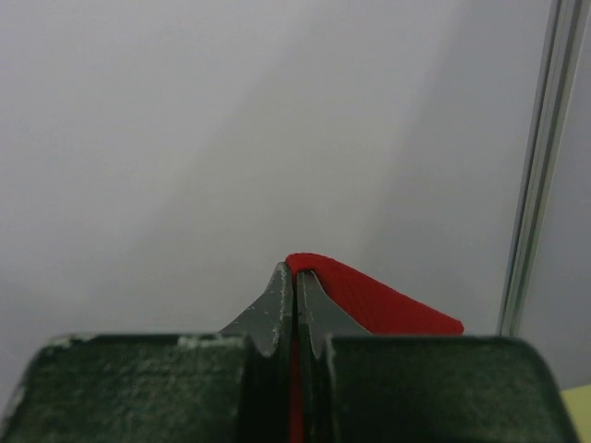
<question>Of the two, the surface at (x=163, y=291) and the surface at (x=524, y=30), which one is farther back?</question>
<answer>the surface at (x=163, y=291)</answer>
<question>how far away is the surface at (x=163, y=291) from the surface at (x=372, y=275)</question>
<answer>My estimate is 14.8 inches.</answer>
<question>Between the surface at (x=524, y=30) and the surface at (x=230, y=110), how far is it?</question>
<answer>Around 16.0 inches, point to point.</answer>
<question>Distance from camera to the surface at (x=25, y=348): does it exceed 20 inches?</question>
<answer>Yes.</answer>
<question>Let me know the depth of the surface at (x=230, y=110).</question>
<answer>Depth: 19.1 inches.</answer>
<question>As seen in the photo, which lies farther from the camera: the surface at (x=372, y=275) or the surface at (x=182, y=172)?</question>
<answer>Looks like the surface at (x=372, y=275).</answer>
